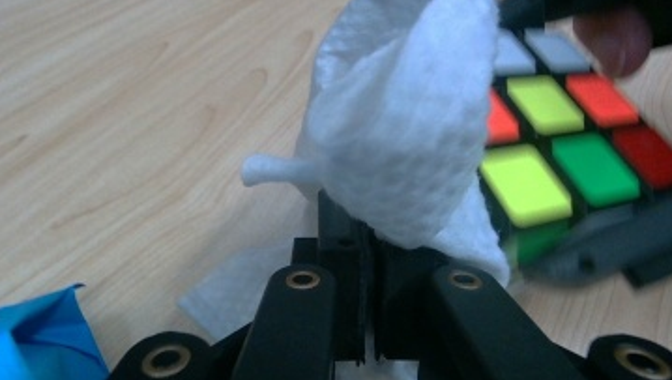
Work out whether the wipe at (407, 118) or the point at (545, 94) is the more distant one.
the point at (545, 94)
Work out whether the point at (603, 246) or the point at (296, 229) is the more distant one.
the point at (296, 229)
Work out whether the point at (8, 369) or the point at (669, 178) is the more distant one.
the point at (669, 178)
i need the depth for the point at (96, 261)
approx. 16.5 centimeters
